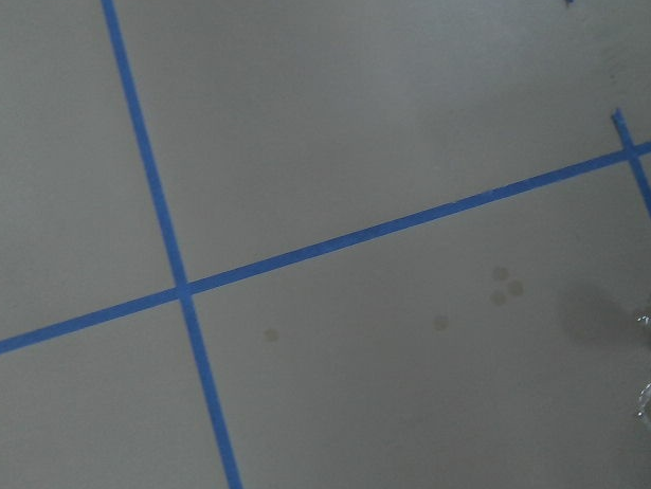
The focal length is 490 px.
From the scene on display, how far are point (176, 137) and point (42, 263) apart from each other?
0.147 metres

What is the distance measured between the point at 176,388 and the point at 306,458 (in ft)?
0.381

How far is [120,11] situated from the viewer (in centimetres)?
42.9

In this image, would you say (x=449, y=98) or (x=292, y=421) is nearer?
(x=292, y=421)

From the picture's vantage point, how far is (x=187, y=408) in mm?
387

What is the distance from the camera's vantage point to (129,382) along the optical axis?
0.387 m

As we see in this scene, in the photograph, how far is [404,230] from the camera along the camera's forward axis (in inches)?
16.29

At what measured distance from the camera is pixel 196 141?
0.416 meters

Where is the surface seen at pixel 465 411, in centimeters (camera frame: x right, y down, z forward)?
(11.3, 13.5, 39.6)

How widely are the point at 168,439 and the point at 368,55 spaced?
1.180ft

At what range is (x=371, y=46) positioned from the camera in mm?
435

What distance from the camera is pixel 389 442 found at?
0.390m

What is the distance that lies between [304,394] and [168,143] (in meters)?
0.235

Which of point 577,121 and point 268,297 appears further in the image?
point 577,121

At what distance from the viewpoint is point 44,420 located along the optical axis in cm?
38.0

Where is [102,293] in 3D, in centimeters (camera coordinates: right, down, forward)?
(-17.9, 3.9, 39.6)

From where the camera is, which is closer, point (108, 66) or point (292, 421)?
point (292, 421)

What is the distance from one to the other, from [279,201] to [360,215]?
6.8 centimetres

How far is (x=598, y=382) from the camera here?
40.4 cm

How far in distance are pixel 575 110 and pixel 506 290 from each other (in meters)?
0.175

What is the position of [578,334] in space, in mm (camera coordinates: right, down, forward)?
(211, 76, 408)
